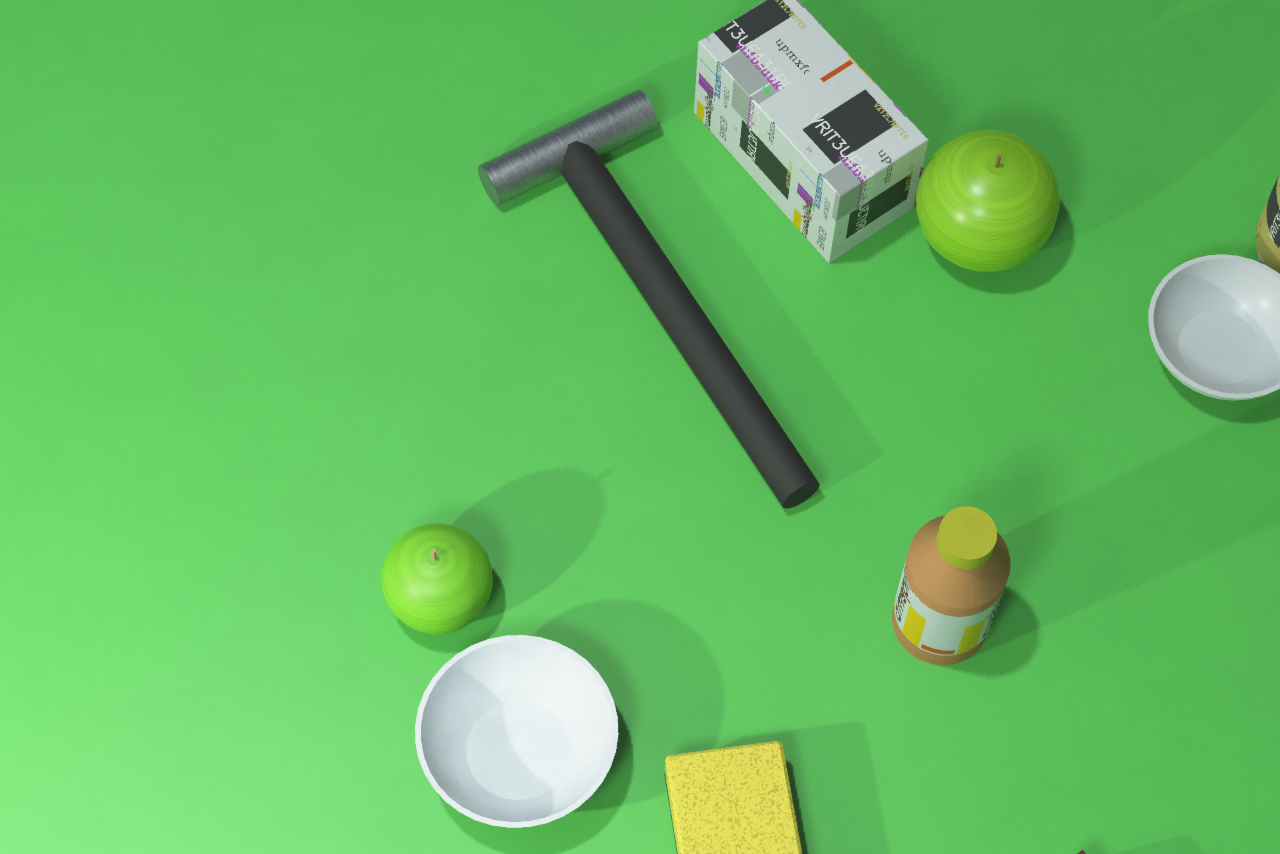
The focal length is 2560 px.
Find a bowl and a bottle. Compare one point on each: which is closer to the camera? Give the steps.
Bowl: at (1219, 326), depth ≈ 151.0 cm
Bottle: at (951, 587), depth ≈ 133.7 cm
Comparison: 133.7 < 151.0
Closer: bottle
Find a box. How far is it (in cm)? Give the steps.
Pixel: (808, 125)
Edges: (722, 27), (894, 219)
Span in the image = √((894 - 722)² + (219 - 27)²) = 258 px
Real span ≈ 15.4 cm
Depth = focal length × real span / span in the image = 2560 × 15.4 / 258 = 152.8 cm
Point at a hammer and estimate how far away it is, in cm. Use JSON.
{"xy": [652, 273], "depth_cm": 149.6}
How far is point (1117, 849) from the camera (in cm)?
137.1
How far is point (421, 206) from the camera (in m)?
1.543
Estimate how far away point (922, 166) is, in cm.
150.6
